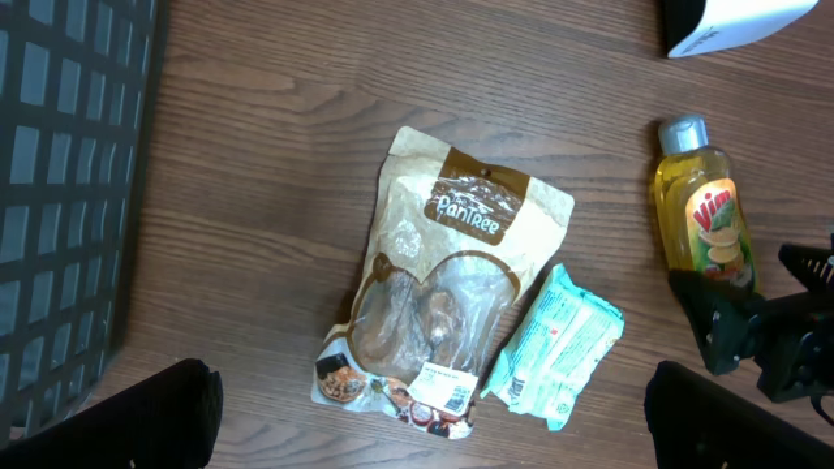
The brown snack bag @ (471,219) is, relative to the gripper in this image, on the right.
In image coordinates, the teal packet lies on the following side of the gripper: right.
The answer for where the teal packet is vertically in the image relative to the brown snack bag @ (471,219) is down.
